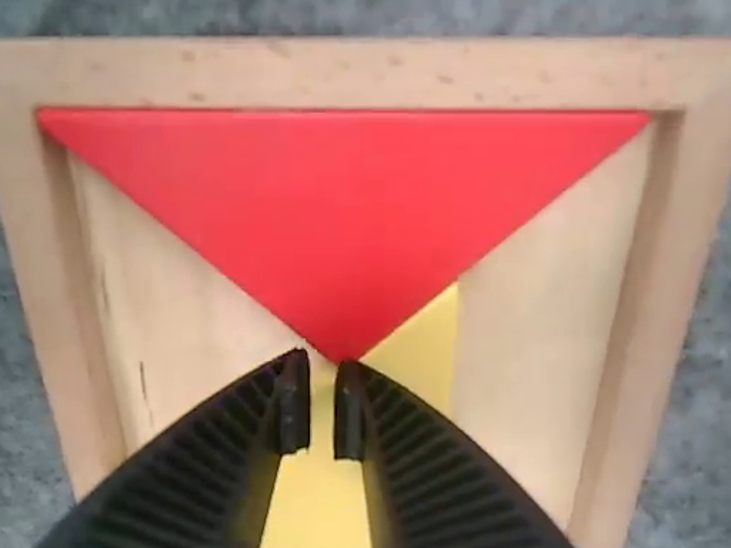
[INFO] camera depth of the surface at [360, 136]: 0.11 m
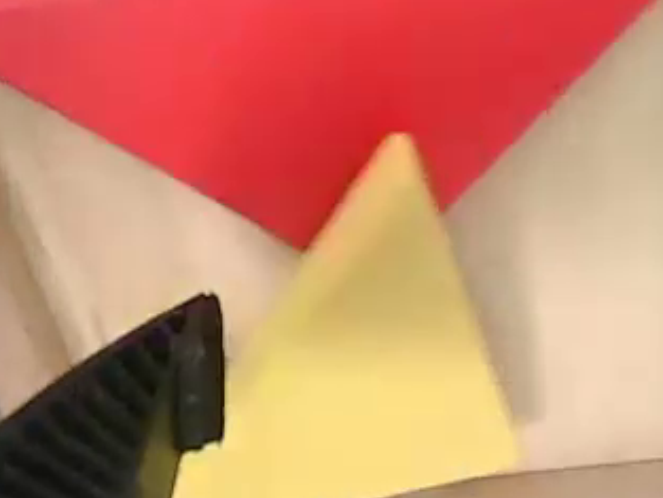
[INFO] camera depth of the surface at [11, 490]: 0.09 m
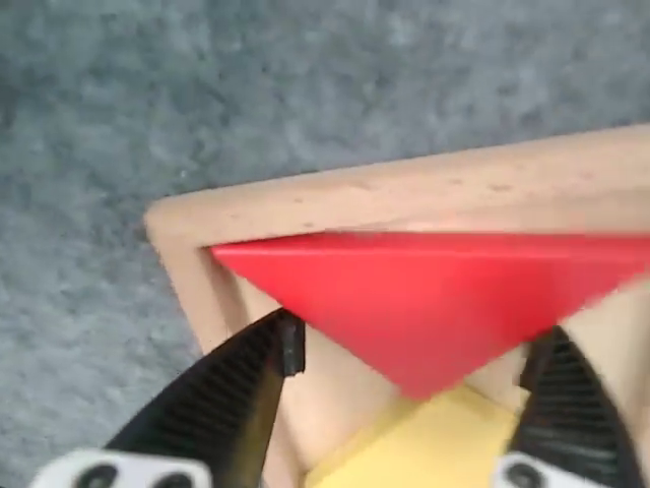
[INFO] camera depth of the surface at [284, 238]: 0.12 m
